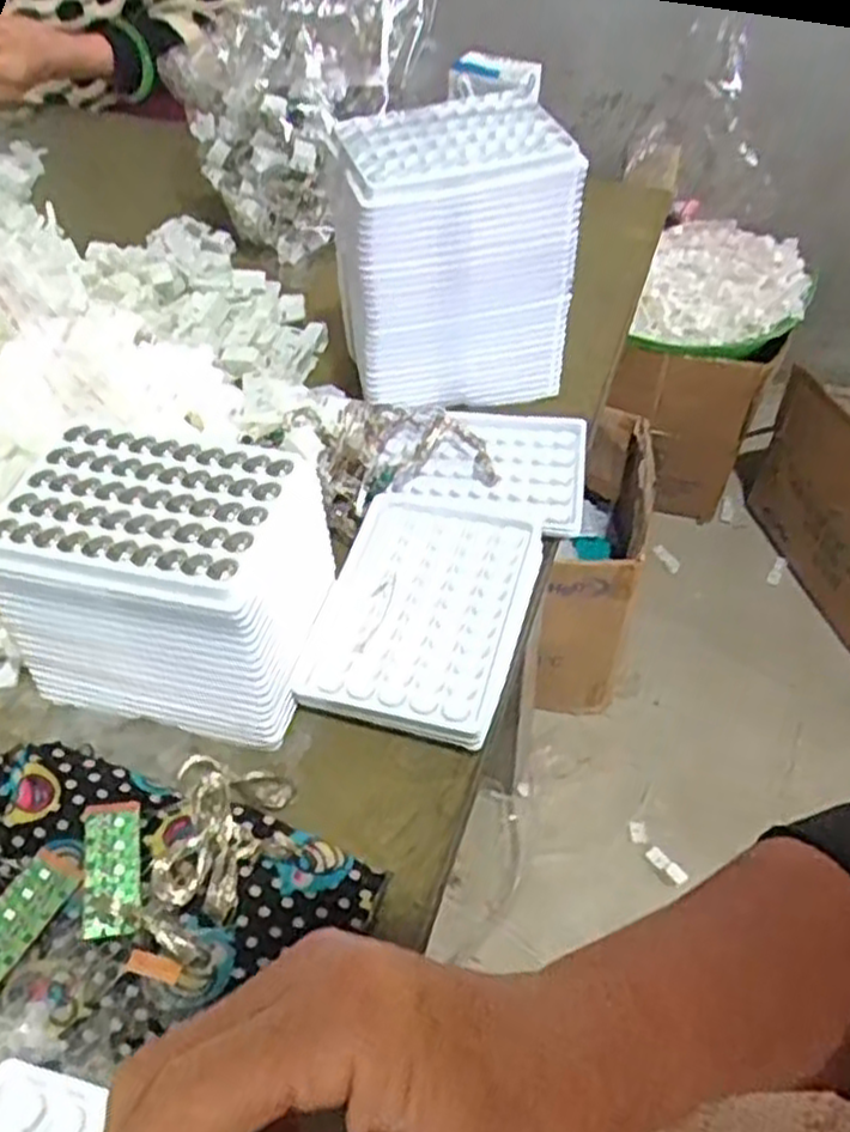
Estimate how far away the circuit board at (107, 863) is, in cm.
36.7
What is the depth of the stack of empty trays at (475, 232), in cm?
55.2
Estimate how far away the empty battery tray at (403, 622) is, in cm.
45.3
